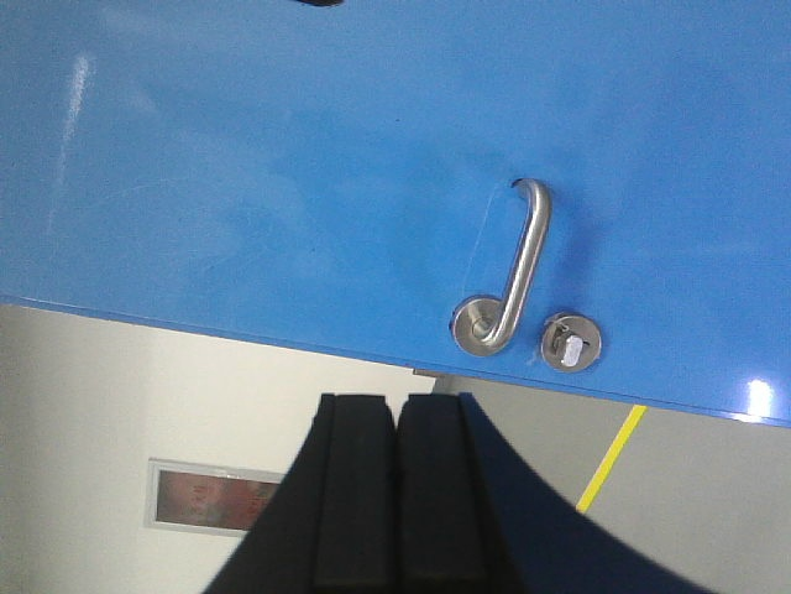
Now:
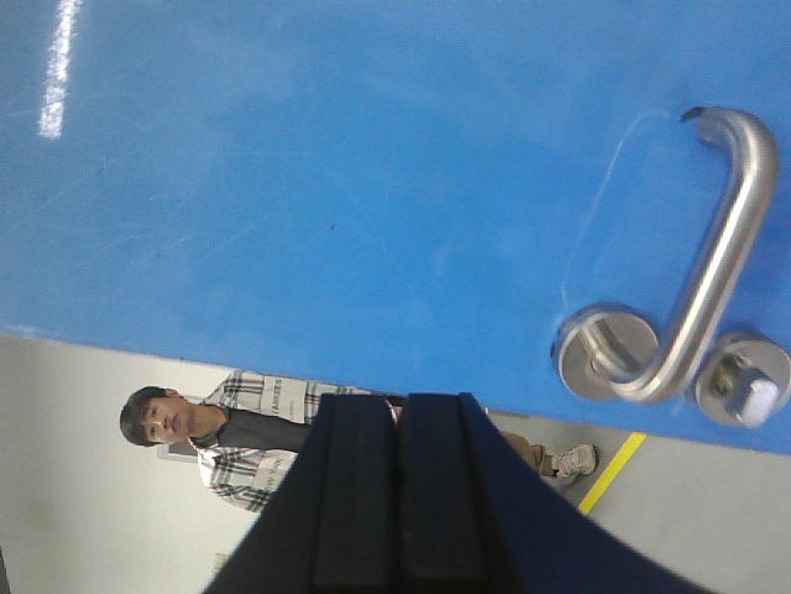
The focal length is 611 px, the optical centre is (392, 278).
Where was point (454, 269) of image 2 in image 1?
[390, 274]
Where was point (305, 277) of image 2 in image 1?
[300, 280]
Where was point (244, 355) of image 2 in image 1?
[260, 331]
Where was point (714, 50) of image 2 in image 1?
[527, 150]
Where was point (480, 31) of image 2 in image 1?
[399, 139]
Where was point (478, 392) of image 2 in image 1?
[408, 355]
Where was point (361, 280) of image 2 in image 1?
[334, 281]
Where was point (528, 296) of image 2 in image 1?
[435, 291]
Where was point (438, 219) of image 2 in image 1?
[379, 244]
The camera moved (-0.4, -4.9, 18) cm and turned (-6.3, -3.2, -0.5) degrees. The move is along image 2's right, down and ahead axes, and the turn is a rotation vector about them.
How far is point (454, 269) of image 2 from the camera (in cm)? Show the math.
In image 1: (390, 274)
Lens distortion: small
With the camera's turn undone = (390, 274) rotated by (6.3, 3.2, 0.5) degrees = (425, 207)
Disparity in y = 207 - 269 = -62 px
Pixels from centre = 207 - 278 = -71 px
Depth = (focal length * move down - pixels from centre * move ahead) / disparity = (611 * (-4.9) - (-71) * 18) / (-62) = (-2993.9 - (-1278)) / (-62) = -1715.9 / (-62) = 27.7 cm
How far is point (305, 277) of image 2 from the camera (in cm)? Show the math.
In image 1: (300, 280)
Lens distortion: small
With the camera's turn undone = (300, 280) rotated by (6.3, 3.2, 0.5) degrees = (335, 212)
Disparity in y = 212 - 277 = -65 px
Pixels from centre = 212 - 278 = -66 px
Depth = (focal length * move down - pixels from centre * move ahead) / disparity = (611 * (-4.9) - (-66) * 18) / (-65) = (-2993.9 - (-1188)) / (-65) = -1805.9 / (-65) = 27.8 cm
